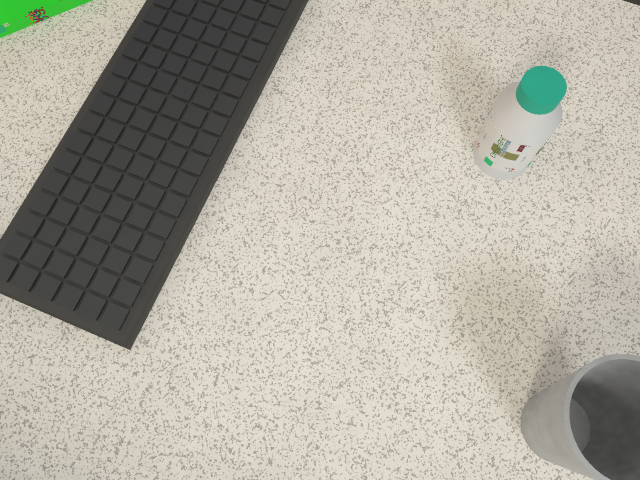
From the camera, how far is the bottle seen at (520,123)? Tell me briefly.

Roughly 42.0 centimetres from the viewpoint.

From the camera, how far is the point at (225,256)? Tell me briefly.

Roughly 47.4 centimetres from the viewpoint.

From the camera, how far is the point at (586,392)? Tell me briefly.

Roughly 41.2 centimetres from the viewpoint.

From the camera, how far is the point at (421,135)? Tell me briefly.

Roughly 50.6 centimetres from the viewpoint.

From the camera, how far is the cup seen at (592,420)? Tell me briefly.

Roughly 42.5 centimetres from the viewpoint.

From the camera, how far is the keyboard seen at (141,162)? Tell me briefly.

Roughly 48.1 centimetres from the viewpoint.

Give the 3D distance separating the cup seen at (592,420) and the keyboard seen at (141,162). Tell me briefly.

38.7 centimetres

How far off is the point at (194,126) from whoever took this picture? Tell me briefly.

Roughly 49.2 centimetres.

